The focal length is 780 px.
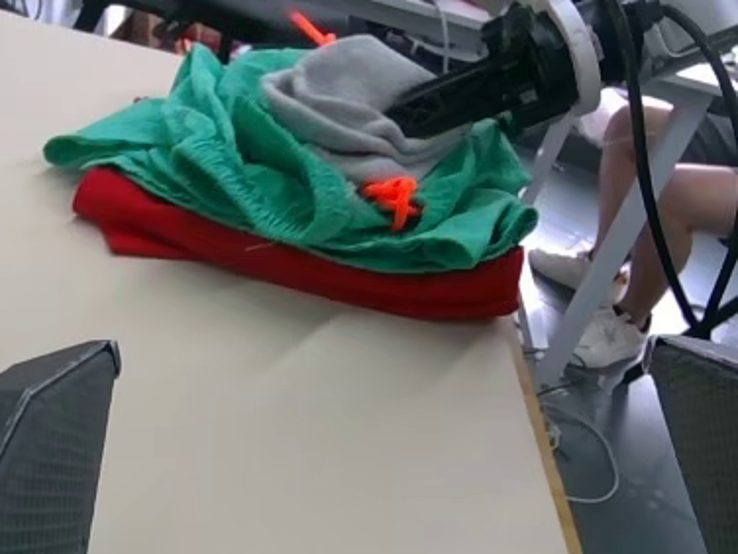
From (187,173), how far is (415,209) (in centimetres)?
11.4

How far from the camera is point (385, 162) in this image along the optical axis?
0.409 m

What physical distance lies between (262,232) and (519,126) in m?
0.151

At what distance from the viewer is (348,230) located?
1.229 feet

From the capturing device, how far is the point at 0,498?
0.206 feet

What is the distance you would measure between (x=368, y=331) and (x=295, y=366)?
50mm

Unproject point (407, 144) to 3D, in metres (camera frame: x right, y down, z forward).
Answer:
(0.019, -0.070, 0.418)

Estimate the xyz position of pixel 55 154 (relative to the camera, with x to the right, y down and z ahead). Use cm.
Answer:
(-16.9, -6.6, 40.7)

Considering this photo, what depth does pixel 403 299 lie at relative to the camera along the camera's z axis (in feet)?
1.253

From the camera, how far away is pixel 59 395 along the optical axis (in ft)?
0.257

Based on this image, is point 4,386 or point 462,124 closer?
point 4,386

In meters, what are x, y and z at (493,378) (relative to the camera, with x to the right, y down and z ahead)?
(0.057, 0.047, 0.369)

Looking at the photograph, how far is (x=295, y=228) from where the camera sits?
0.364 m

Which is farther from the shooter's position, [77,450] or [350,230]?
[350,230]

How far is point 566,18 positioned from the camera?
38.5 cm

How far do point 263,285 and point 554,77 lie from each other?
0.174 meters

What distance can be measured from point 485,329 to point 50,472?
338 mm

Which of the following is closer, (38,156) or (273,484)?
(273,484)

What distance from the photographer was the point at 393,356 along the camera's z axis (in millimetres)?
357

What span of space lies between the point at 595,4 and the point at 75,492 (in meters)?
0.389

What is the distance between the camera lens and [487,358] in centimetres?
37.8

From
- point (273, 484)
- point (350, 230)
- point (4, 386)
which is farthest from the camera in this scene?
point (350, 230)

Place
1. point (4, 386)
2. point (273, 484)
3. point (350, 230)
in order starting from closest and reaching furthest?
point (4, 386) < point (273, 484) < point (350, 230)
